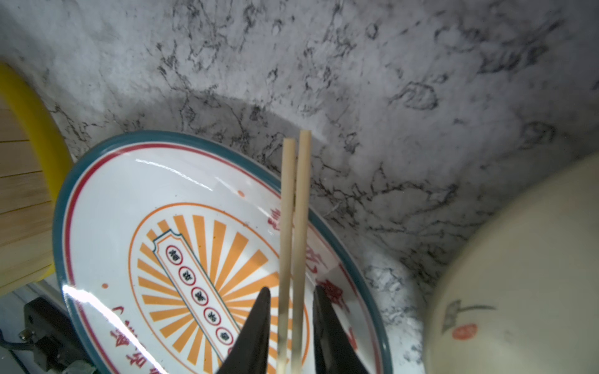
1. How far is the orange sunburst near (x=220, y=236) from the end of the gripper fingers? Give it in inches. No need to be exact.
2 inches
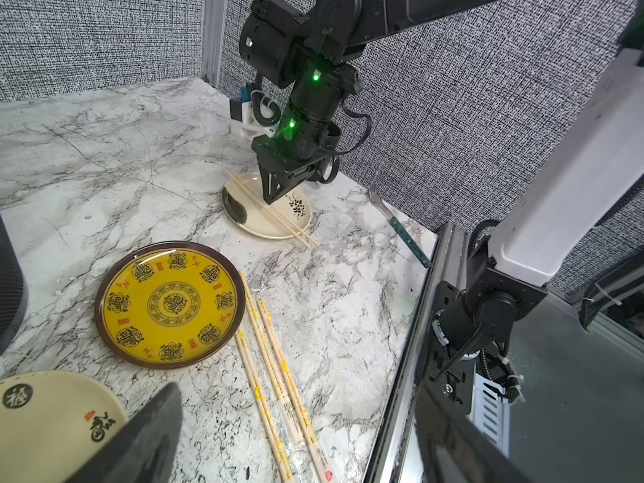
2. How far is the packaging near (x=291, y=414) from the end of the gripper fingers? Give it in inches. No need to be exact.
8 inches
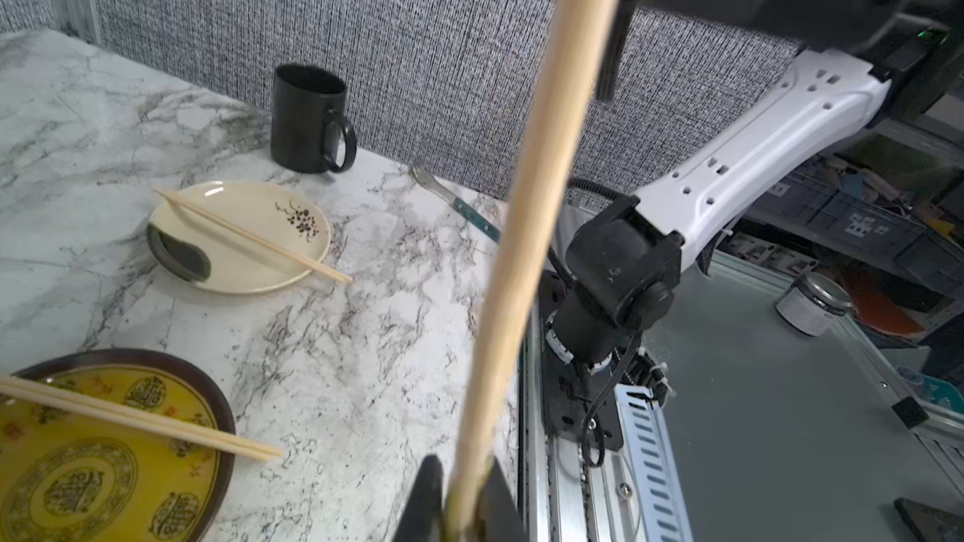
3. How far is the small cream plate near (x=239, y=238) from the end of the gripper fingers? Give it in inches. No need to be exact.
14 inches
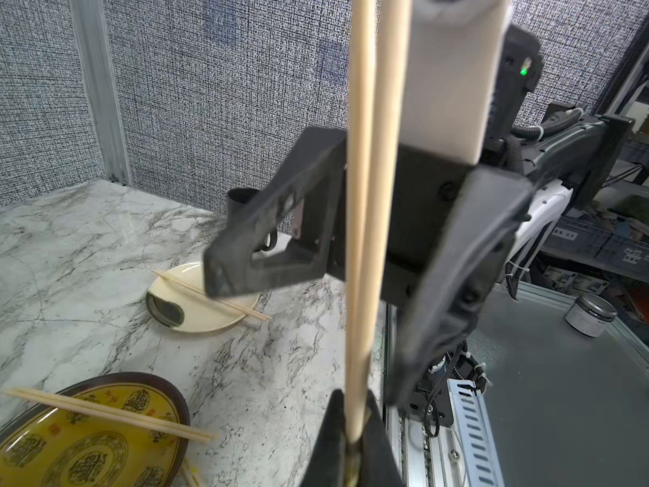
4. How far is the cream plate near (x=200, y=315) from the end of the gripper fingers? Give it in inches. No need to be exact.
14 inches
